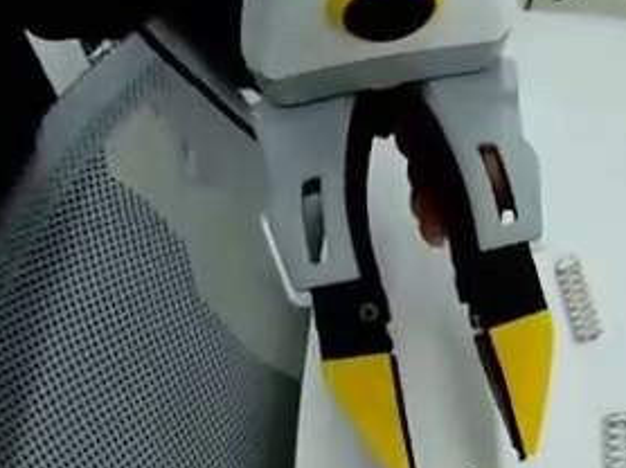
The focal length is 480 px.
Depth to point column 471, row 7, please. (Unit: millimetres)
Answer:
108
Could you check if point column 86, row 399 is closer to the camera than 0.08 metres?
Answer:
nope
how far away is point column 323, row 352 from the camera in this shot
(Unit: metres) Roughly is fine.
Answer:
0.14
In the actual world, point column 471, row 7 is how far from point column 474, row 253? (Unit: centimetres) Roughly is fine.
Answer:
7
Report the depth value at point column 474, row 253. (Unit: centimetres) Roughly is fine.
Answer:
14
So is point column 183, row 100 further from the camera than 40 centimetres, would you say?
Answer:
nope
